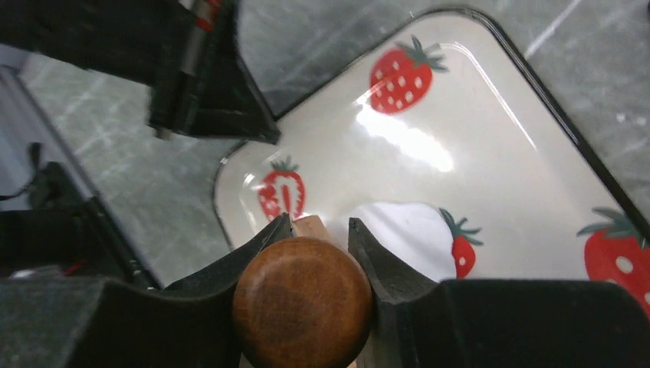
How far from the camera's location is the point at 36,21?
0.163 m

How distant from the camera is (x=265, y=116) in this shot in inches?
10.41

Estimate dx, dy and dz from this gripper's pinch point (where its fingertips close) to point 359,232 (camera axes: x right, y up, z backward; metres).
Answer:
(0.016, 0.001, 0.029)

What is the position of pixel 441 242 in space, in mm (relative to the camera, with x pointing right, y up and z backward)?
(80, -43, -238)

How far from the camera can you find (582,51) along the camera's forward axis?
0.711 ft

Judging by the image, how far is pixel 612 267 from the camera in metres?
0.201

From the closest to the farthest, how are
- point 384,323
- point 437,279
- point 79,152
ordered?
point 384,323 → point 437,279 → point 79,152

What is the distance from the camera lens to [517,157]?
0.224 m

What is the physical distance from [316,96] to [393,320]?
0.779 feet

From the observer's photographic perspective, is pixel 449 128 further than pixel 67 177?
No

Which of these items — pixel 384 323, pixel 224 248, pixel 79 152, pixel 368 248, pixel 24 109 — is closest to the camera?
pixel 384 323

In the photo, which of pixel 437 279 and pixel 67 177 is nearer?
pixel 437 279

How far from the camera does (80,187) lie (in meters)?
0.398

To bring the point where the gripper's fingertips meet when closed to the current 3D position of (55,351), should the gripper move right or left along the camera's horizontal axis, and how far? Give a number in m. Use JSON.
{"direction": "left", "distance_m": 0.020}

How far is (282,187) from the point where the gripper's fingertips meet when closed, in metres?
0.147

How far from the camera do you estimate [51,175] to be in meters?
0.399

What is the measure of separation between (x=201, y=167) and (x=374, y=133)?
0.587 feet

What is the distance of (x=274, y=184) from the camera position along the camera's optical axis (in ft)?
0.964

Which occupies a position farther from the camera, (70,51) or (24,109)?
(24,109)

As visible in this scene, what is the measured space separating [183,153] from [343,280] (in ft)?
1.019

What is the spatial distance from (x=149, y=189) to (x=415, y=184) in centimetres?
27.9

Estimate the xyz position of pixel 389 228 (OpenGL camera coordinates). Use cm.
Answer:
(4.4, -3.4, -25.2)

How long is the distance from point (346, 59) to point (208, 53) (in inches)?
4.84

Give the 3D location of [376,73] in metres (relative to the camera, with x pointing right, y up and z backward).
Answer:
(0.036, 0.086, -0.260)

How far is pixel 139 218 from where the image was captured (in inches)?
14.18

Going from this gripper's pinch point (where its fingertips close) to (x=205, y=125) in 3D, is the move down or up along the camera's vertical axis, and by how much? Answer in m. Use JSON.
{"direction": "up", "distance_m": 0.060}

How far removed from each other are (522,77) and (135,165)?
378 mm
